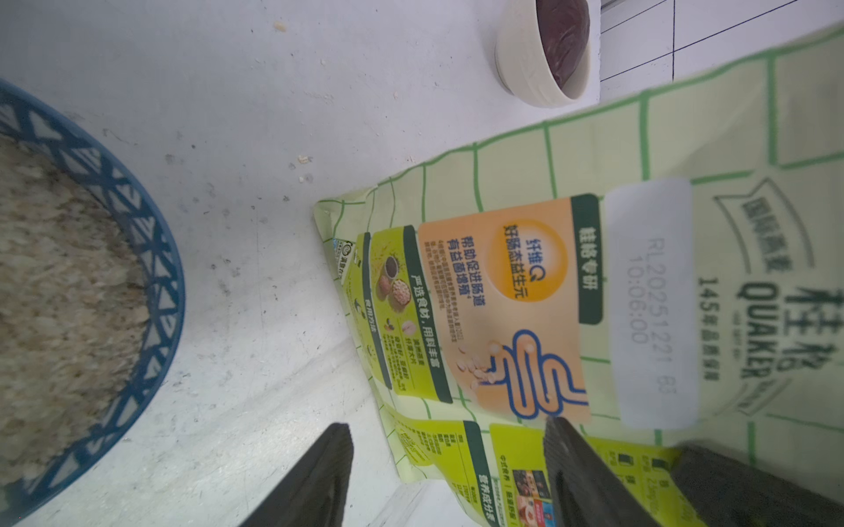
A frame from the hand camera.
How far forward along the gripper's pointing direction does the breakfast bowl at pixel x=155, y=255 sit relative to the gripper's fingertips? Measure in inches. Around 1.0 inches
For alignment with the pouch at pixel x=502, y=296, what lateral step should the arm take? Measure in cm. 2.3 centimeters to the right
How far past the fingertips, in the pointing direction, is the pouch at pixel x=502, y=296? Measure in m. Around 0.021 meters
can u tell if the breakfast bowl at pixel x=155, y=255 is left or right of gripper Left
